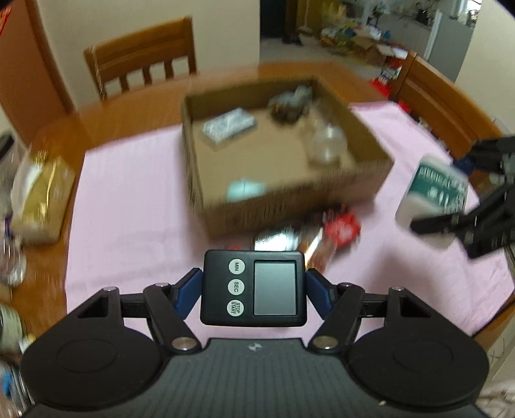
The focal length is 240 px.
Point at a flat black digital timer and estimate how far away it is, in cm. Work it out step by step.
Position in the image: (252, 287)
Opposite edges: (253, 327), (255, 250)
Size in pixels = √((255 − 253)² + (327 − 250)²) = 77 px
Real size ≈ 4.7 cm
Distance = focal length × real size ÷ size in pixels = 240 × 4.7 ÷ 77 = 14.6 cm
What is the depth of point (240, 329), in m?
0.236
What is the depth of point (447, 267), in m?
0.263
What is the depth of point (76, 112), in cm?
48.5
